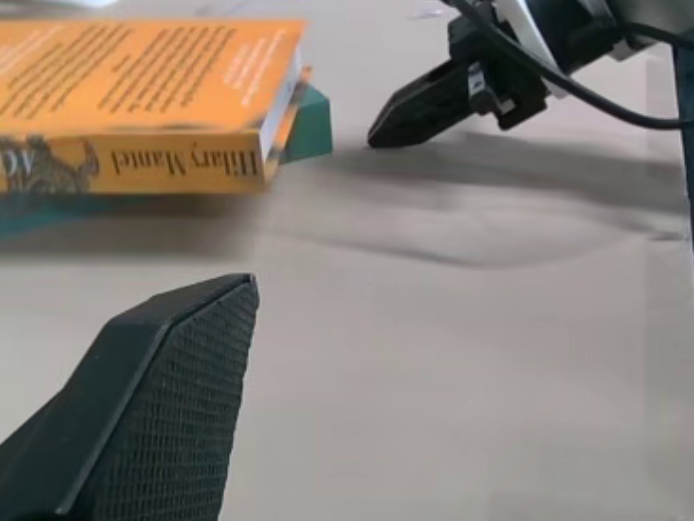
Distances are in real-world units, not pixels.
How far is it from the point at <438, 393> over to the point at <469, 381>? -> Roughly 1.2 centimetres in a straight line.
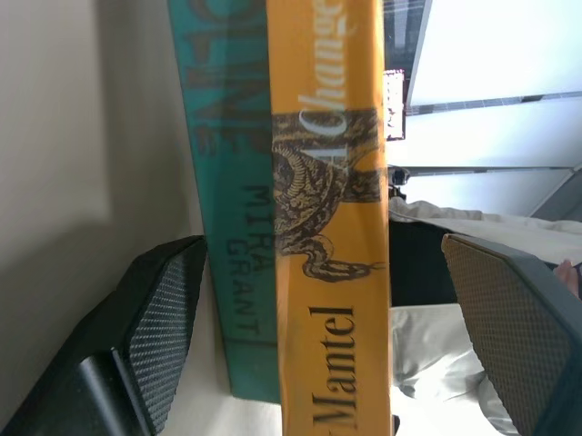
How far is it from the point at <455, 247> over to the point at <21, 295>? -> Roughly 9.0 centimetres in a straight line.
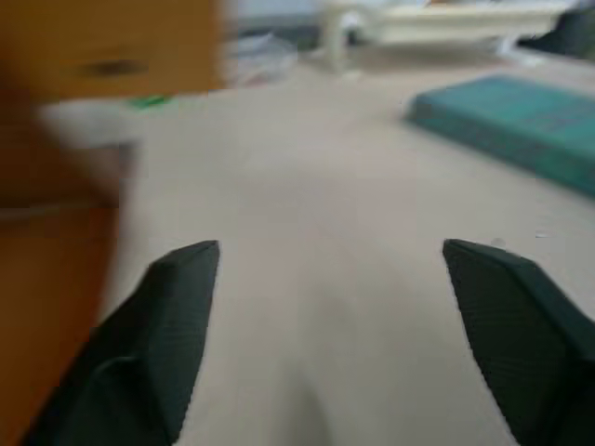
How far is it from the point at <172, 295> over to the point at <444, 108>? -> Roughly 37.0 centimetres in a straight line.
